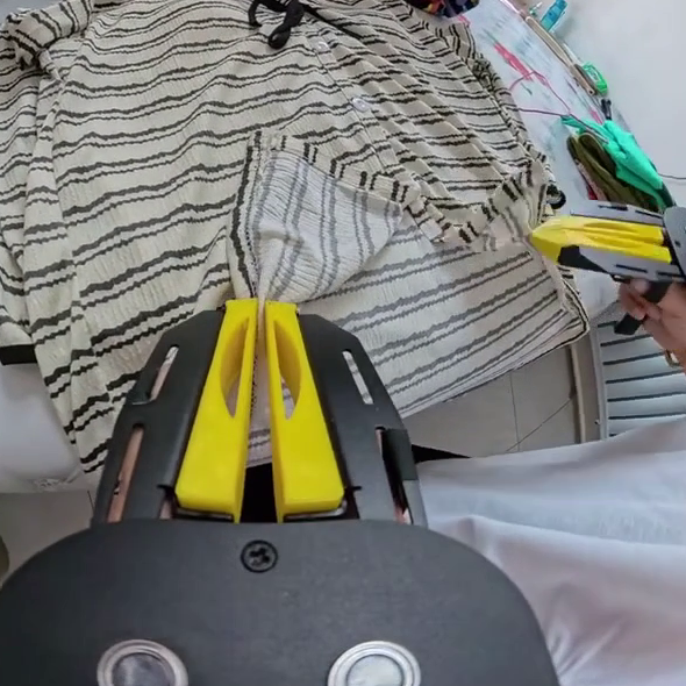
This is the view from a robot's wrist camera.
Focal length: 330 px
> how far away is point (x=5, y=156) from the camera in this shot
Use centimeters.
Its depth is about 13.4 cm.
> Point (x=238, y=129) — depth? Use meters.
About 0.225 m.
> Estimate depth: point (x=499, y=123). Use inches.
Close to 16.1 in.
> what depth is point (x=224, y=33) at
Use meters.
About 0.217 m from the camera.
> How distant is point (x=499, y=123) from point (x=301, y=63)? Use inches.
Straight line: 12.9 in.
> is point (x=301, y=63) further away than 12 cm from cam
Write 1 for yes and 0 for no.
1
